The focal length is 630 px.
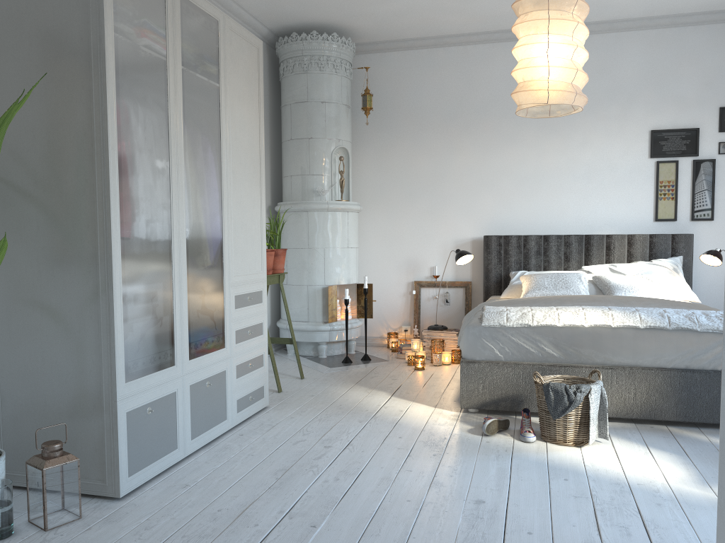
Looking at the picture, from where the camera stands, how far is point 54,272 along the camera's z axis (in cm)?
245

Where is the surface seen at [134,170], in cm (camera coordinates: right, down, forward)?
(-121, -60, 333)

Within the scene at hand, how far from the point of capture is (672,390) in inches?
131

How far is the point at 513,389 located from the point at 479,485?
3.45 ft

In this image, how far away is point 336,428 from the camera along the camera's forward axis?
133 inches

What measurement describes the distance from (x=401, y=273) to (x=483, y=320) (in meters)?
2.37

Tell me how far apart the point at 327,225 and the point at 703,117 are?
10.6 feet

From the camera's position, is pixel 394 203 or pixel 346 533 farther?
pixel 394 203

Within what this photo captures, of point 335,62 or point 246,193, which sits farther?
point 335,62

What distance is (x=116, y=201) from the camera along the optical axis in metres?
2.40

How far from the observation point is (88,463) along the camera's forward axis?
2475mm

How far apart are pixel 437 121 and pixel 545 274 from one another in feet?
5.92

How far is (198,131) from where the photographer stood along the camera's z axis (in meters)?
3.88

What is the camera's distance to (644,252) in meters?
5.20

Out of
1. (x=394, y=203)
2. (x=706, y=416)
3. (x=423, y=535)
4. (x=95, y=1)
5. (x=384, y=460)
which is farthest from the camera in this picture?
(x=394, y=203)

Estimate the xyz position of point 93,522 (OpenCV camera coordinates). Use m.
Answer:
(-0.97, 0.86, 2.26)

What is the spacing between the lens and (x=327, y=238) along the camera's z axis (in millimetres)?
5314

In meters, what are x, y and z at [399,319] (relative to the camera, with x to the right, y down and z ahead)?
(0.35, 0.35, 5.94)

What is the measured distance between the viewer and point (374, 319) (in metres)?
6.00

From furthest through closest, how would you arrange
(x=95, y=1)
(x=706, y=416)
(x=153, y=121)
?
(x=153, y=121) → (x=706, y=416) → (x=95, y=1)

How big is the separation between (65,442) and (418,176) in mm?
4161

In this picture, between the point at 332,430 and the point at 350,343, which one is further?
the point at 350,343

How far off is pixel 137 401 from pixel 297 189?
3122mm
